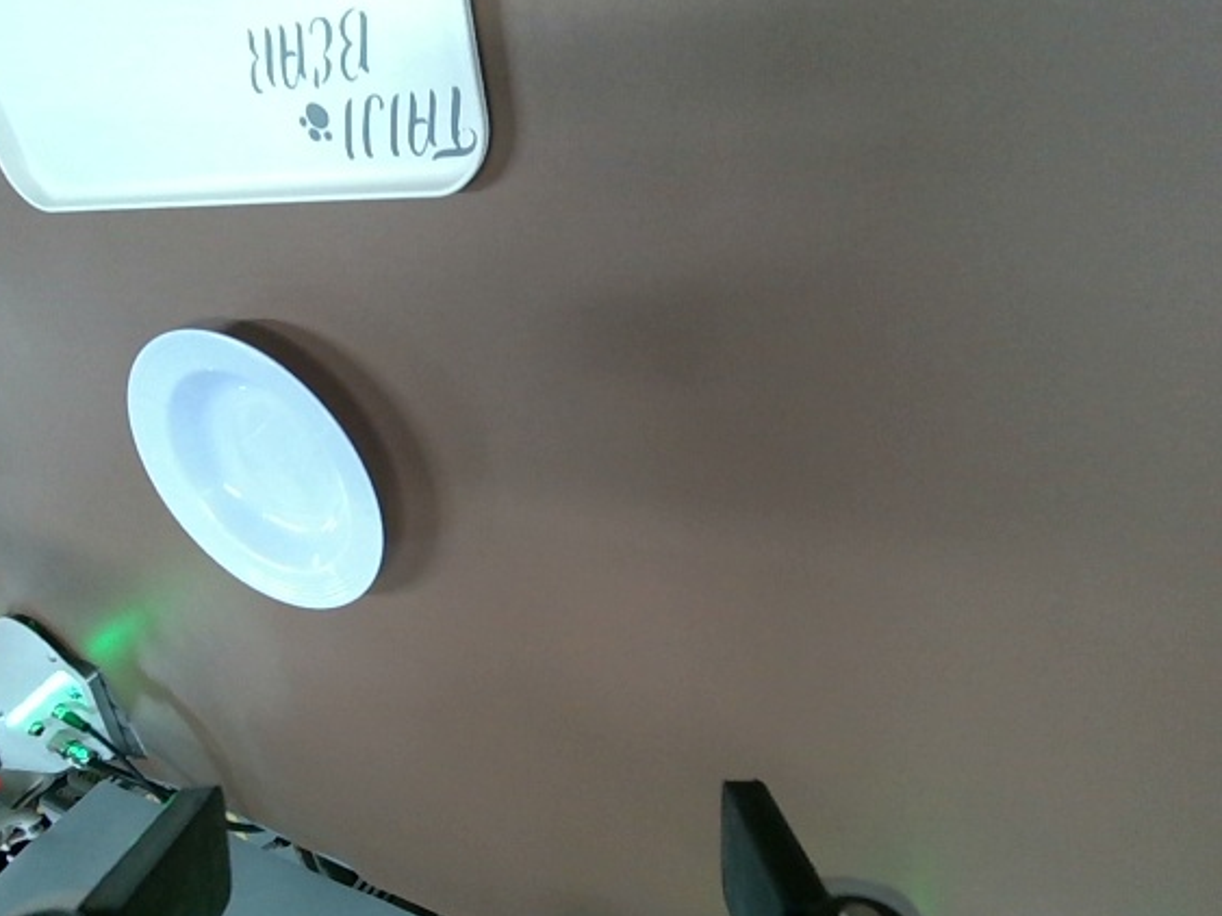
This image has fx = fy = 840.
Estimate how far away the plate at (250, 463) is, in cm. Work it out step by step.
Actual span ≈ 21.6 cm
Edges: (144, 347), (365, 589)
Span in pixels = √((365 - 144)² + (589 - 347)²) = 328 px
Distance from the camera = focal length × actual span / span in pixels = 840 × 21.6 / 328 = 55.3 cm
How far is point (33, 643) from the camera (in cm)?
97.0
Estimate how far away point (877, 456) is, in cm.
38.9
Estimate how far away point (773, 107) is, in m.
0.33
